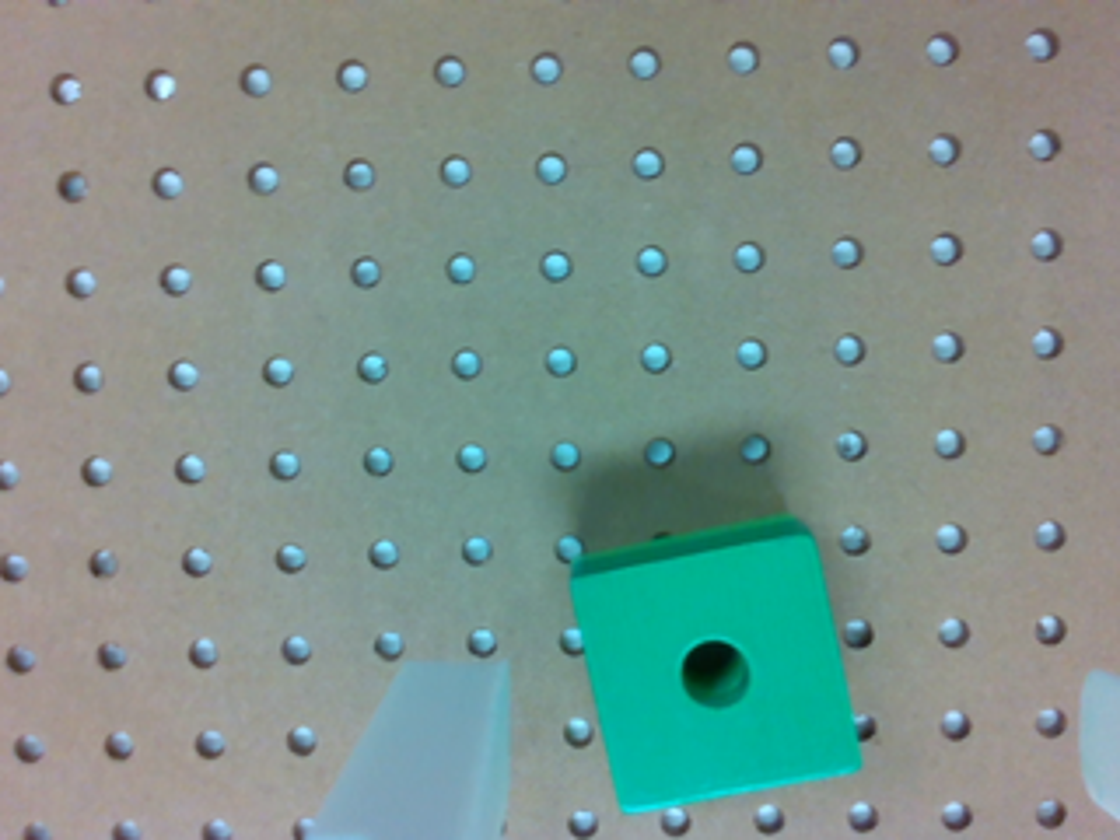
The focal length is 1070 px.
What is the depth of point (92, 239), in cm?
27.9
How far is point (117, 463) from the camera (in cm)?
28.4
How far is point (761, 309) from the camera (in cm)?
27.5
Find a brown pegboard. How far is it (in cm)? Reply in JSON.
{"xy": [992, 96], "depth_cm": 26.9}
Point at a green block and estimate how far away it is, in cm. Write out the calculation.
Position in the image: (708, 635)
Edges: (688, 537), (739, 788)
Apparent size = sqrt((739 - 688)^2 + (788 - 537)^2) = 256 px
Physical size: about 6.0 cm
Depth = focal length * physical size / apparent size = 1070 * 6.0 / 256 = 25.1 cm
